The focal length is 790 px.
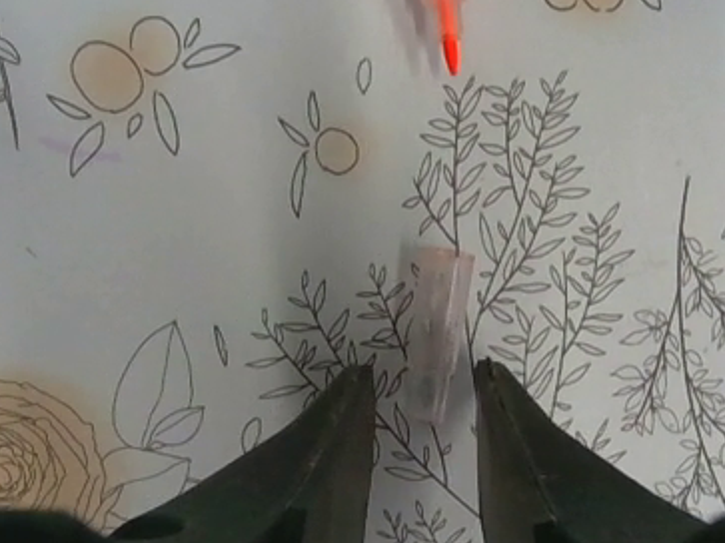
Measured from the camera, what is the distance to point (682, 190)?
151mm

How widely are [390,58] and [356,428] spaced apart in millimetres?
68

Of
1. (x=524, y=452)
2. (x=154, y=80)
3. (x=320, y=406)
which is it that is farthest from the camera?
(x=154, y=80)

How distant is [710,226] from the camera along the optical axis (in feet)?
0.50

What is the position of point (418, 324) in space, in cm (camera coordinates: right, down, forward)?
(1.1, 1.0, 15.3)

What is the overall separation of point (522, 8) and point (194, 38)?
6.0 cm

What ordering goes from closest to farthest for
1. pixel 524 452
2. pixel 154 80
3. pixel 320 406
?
pixel 524 452, pixel 320 406, pixel 154 80

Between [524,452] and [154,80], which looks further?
[154,80]

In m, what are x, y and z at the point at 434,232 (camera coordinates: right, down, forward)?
(0.014, -0.007, 0.150)

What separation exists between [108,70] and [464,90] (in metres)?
0.06

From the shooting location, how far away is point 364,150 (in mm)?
147

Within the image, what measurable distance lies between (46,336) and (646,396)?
11.8 centimetres

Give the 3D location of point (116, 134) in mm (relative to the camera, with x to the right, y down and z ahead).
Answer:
(-43, -24, 144)

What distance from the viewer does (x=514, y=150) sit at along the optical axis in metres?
0.15

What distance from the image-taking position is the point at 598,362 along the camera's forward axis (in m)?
0.16

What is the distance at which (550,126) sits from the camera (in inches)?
5.81

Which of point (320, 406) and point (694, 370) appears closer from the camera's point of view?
point (320, 406)

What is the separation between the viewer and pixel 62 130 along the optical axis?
14.3cm

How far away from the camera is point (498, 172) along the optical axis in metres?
0.15

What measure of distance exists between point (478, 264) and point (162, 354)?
0.06 m

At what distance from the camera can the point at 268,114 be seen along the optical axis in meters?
0.14

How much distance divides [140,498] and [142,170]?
63 mm
